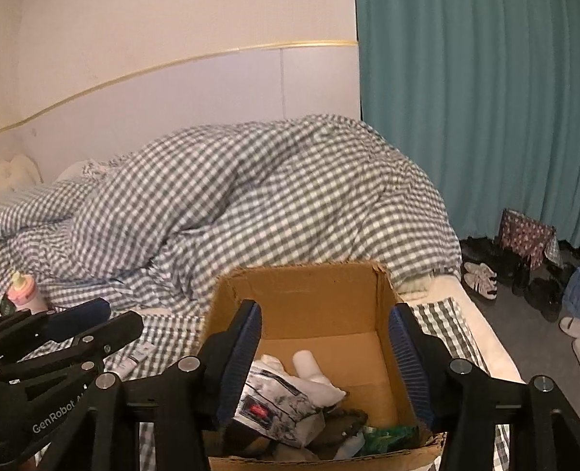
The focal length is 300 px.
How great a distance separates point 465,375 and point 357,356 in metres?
0.371

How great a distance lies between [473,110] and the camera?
1.188 metres

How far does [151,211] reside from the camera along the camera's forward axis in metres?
0.500

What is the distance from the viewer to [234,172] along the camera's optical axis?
0.517 meters

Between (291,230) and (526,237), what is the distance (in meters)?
1.590

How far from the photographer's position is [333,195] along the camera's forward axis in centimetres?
49.7

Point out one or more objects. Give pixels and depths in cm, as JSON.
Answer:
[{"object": "patterned bag", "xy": [526, 237], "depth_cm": 132.2}, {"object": "heaped gingham duvet", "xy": [239, 206], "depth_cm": 51.8}, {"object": "green packet", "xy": [389, 433], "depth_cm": 25.5}, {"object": "open cardboard box", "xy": [312, 307], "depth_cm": 42.9}]

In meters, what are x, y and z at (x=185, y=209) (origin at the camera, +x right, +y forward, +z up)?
(-0.186, 0.504, 0.044)

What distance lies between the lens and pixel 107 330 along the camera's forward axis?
0.445 feet

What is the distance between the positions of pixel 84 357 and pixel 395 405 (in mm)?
363

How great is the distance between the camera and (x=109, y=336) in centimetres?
13.5

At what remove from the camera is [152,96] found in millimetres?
1187

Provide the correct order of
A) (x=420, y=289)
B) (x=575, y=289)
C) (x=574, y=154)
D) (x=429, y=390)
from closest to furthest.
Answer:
(x=429, y=390) < (x=420, y=289) < (x=575, y=289) < (x=574, y=154)

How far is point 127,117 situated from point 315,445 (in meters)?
1.503

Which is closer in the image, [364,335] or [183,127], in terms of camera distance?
[364,335]

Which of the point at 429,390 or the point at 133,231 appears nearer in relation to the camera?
the point at 429,390

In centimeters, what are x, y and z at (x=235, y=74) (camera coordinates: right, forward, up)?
(-25.5, 113.9, 69.0)

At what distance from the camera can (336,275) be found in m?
0.397
